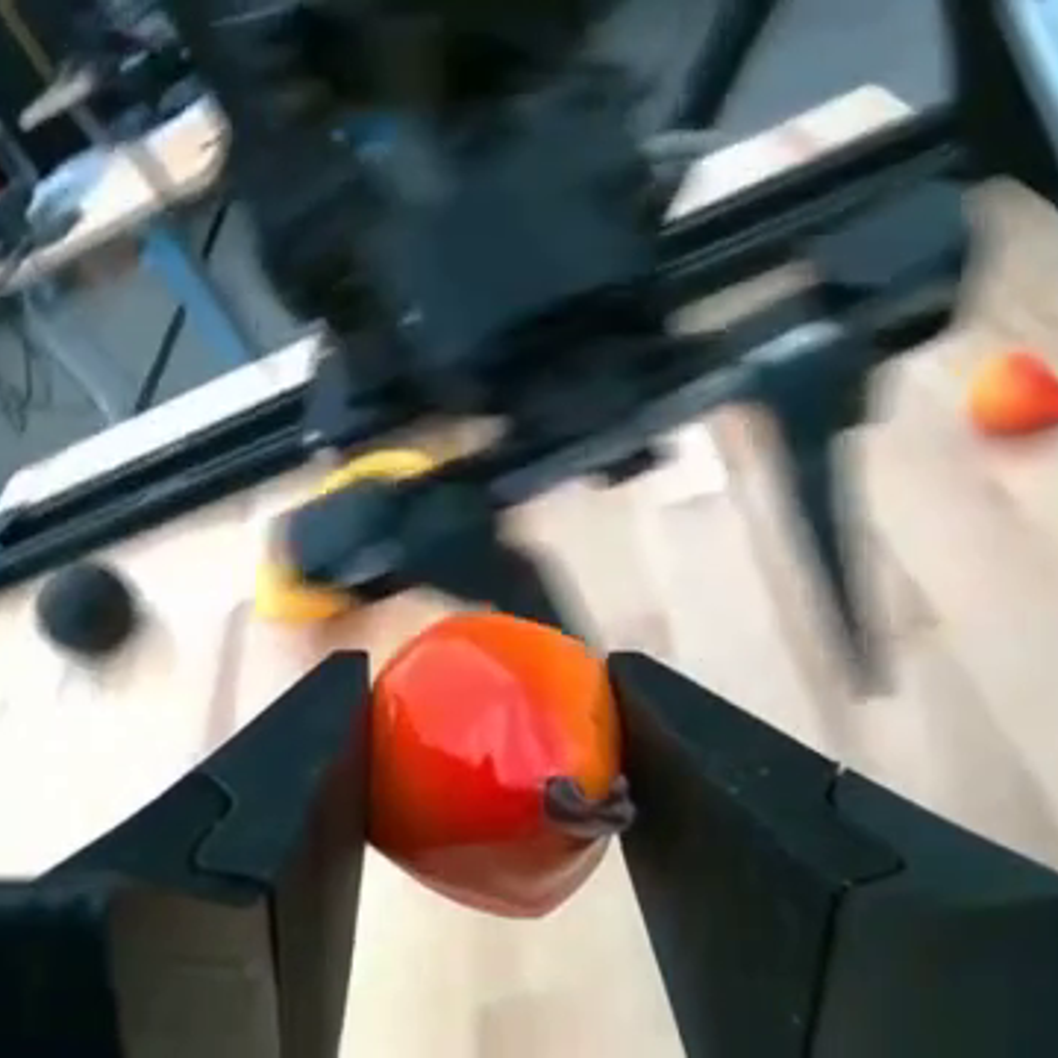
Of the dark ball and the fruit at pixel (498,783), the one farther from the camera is the dark ball.
